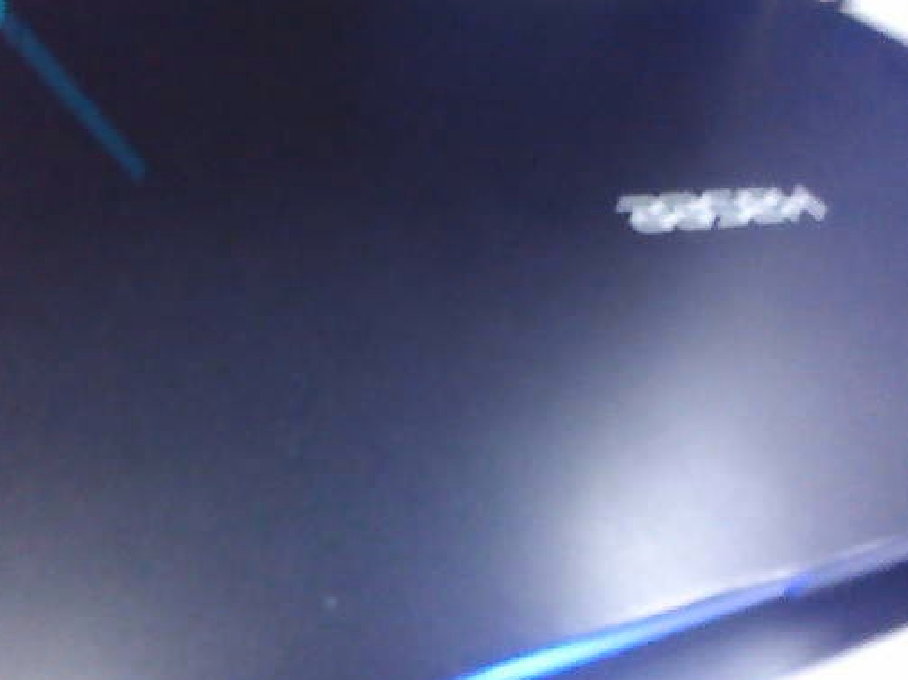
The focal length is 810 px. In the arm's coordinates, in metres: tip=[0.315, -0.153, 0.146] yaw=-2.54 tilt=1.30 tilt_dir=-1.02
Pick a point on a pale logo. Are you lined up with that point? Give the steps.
Pale logo: at (722, 210)
Going straight down, the gripper lands: below the image
Error right in the image ≈ 0.115 m
Error up in the image ≈ 0.154 m
Image right, in the arm's axes = (cos(yaw), sin(yaw)) = (cos(-2.54), sin(-2.54)) = (-0.824, -0.566)
Image up, in the arm's axes = (-sin(yaw), cos(yaw)) = (0.566, -0.824)
Move = error right × image right + error up × image up = 0.115 × (-0.824, -0.566) + 0.154 × (0.566, -0.824) = (-0.008, -0.192) m
New position = tip + move = (0.315, -0.153) + (-0.008, -0.192) = (0.307, -0.345) m
Length of the move = √((-0.008)² + (-0.192)²) = 0.192 m
Lined up (within 0.02 m)? 0.192 ≥ 0.02, so no
